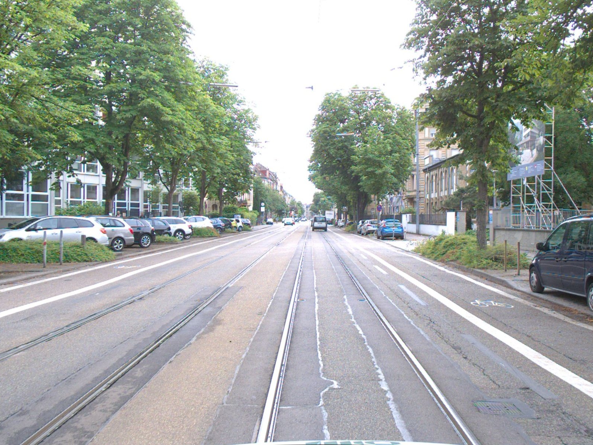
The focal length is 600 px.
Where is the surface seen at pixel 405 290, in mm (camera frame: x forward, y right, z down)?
(13015, 2385, 1419)

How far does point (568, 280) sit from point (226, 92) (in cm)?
4726

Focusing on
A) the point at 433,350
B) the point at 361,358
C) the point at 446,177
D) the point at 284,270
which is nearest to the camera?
the point at 361,358

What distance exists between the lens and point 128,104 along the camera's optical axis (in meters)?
30.9

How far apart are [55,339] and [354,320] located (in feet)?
13.7

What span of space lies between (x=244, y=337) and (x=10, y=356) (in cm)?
270

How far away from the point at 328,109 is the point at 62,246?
51016 mm

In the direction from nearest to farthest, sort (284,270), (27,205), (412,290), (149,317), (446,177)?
(149,317) → (412,290) → (284,270) → (27,205) → (446,177)

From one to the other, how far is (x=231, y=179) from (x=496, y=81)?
54.0 m

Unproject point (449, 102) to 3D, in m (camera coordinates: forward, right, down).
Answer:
(21.12, 5.47, -4.08)

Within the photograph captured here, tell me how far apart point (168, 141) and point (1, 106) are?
11486 mm

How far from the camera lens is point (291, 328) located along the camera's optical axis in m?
8.37

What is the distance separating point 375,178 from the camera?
52.8 meters

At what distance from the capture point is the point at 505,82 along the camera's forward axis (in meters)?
20.0

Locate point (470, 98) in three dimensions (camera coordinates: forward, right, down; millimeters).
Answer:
(22294, 6540, -4453)

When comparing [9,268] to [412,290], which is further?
[9,268]

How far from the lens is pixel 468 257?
19.9 meters

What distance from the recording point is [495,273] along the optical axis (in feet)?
56.8

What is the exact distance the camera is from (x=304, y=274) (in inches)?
646

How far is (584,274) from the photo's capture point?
37.5 ft

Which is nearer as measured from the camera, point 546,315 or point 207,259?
point 546,315

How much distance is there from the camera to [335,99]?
6873cm
